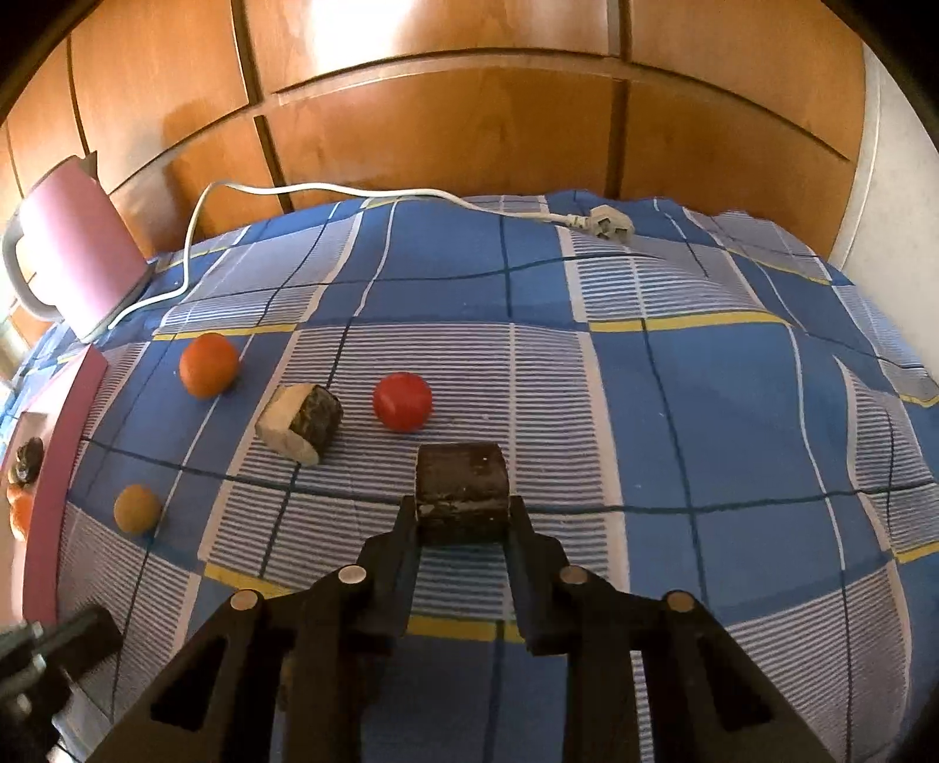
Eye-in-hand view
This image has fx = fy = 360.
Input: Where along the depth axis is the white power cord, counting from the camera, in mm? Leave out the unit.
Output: 229
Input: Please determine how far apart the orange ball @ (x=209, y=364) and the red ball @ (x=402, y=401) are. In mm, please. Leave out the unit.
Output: 118
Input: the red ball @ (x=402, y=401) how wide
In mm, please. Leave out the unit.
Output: 24
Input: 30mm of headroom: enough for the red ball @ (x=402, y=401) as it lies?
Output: yes
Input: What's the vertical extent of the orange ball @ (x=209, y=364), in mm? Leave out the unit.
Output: 30
